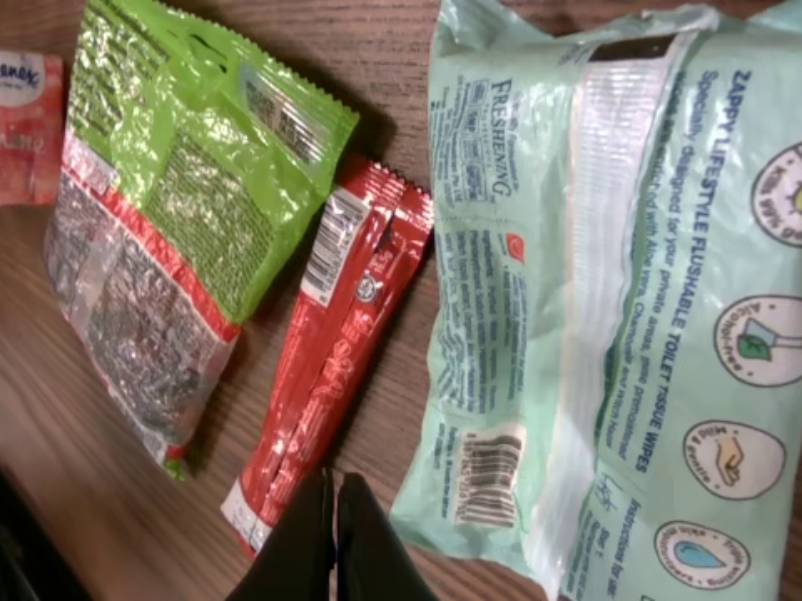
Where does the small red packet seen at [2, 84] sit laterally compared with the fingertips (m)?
0.156 m left, roughly.
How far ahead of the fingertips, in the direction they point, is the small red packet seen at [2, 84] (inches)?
Something like 7.8 in.
